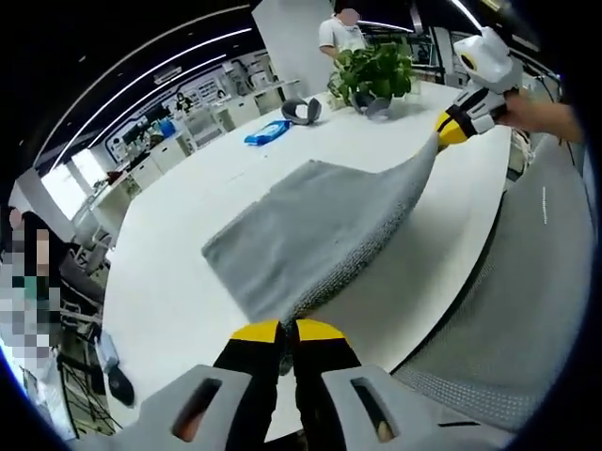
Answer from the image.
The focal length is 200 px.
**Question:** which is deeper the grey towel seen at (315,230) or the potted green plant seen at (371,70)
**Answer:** The potted green plant.

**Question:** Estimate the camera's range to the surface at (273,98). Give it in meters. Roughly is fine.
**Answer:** 3.43 meters.

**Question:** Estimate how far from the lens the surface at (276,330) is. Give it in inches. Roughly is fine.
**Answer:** 4 inches.

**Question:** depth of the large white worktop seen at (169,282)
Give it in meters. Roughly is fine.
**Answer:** 0.34 meters.

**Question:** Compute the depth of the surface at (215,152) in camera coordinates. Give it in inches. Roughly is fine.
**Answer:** 32 inches.

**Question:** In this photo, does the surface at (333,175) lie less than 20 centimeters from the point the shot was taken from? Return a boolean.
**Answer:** False

